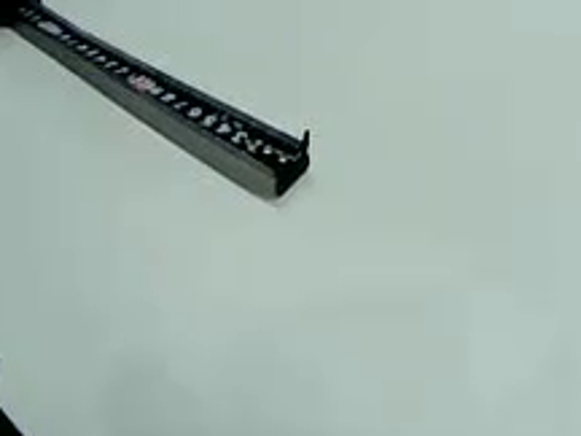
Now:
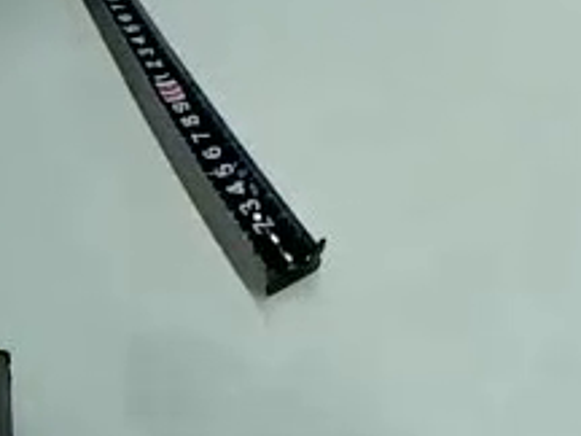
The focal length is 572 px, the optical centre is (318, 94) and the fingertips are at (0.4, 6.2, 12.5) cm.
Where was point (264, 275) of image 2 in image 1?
[272, 180]
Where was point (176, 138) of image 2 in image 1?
[158, 113]
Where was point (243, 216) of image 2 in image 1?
[237, 144]
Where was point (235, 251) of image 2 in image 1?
[236, 172]
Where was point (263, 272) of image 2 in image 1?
[270, 178]
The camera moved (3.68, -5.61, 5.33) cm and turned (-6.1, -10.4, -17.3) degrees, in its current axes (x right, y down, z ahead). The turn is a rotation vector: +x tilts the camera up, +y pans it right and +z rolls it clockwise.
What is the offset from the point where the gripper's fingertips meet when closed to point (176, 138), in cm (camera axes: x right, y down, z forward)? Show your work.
Match in image 1: (158, 113)
Lens distortion: small
Corrected for the turn = (158, 113) rotated by (6.1, 10.4, 17.3) degrees = (274, 21)
Shift in y = 21 − 138 = -117 px
Pixels from centre = 21 − 94 = -73 px
Depth = (focal length × move down − pixels from centre × move ahead) / shift = (572 × (-5.61) − (-73) × 5.33) / (-117) = (-3208.92 − (-389.09)) / (-117) = -2819.83 / (-117) = 24.1 cm
Right of the camera = (x − centre x) × depth / focal length = (176 − 318) × 24.1 / 572 = -6.0 cm
Down from the camera = (y − centre y) × depth / focal length = (138 − 94) × 24.1 / 572 = 1.9 cm
From the fingertips = (right, down, depth) − fingertips = (-6.0, 1.9, 24.1) − (0.4, 6.2, 12.5) = (-6.4, -4.3, 11.6) cm
Between the fingers? no
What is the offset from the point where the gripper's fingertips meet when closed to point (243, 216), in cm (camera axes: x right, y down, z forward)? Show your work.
Match in image 1: (237, 144)
Lens distortion: small
Corrected for the turn = (237, 144) rotated by (6.1, 10.4, 17.3) degrees = (338, 73)
Shift in y = 73 − 216 = -143 px
Pixels from centre = 73 − 94 = -21 px
Depth = (focal length × move down − pixels from centre × move ahead) / shift = (572 × (-5.61) − (-21) × 5.33) / (-143) = (-3208.92 − (-111.93)) / (-143) = -3096.99 / (-143) = 21.7 cm
Right of the camera = (x − centre x) × depth / focal length = (243 − 318) × 21.7 / 572 = -2.8 cm
Down from the camera = (y − centre y) × depth / focal length = (216 − 94) × 21.7 / 572 = 4.6 cm
From the fingertips = (right, down, depth) − fingertips = (-2.8, 4.6, 21.7) − (0.4, 6.2, 12.5) = (-3.2, -1.6, 9.2) cm
Between the fingers? no
